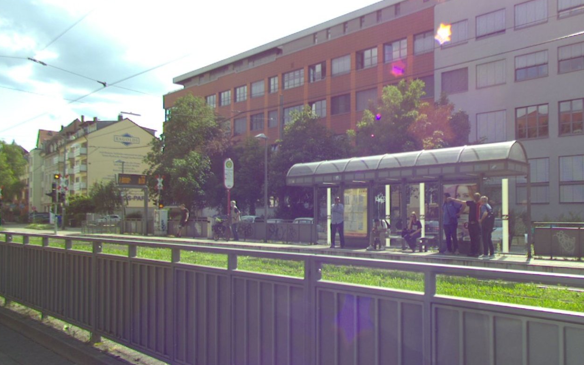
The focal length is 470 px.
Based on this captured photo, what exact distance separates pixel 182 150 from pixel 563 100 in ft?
110

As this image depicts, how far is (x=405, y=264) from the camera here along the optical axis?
12.4 m

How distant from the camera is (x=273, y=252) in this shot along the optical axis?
16359 mm

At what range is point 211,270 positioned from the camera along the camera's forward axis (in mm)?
12747

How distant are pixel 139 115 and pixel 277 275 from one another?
2299cm

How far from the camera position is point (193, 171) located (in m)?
39.1

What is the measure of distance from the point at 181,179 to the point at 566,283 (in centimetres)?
3303

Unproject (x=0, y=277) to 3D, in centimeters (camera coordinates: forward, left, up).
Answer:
(672, 392, -126)

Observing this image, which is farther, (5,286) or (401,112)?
(401,112)

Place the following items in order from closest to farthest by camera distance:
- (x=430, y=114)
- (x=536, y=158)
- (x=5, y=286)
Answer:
(x=5, y=286), (x=430, y=114), (x=536, y=158)

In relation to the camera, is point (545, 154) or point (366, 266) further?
point (545, 154)

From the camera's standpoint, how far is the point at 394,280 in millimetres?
10603

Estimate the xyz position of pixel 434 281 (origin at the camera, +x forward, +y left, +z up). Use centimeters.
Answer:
(989, -311, -211)

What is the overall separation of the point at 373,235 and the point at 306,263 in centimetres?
235

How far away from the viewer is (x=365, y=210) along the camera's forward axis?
16458 millimetres

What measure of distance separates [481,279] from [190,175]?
31.1 m

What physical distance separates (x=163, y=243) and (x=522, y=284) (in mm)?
16703

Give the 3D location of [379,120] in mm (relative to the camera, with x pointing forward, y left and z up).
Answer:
(32002, -6073, 4154)

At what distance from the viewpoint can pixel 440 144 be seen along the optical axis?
88.3 ft

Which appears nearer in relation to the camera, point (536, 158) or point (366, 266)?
point (366, 266)

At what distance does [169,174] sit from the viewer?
40.5m

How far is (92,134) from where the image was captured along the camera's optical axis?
270 ft

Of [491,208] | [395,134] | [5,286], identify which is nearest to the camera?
[5,286]
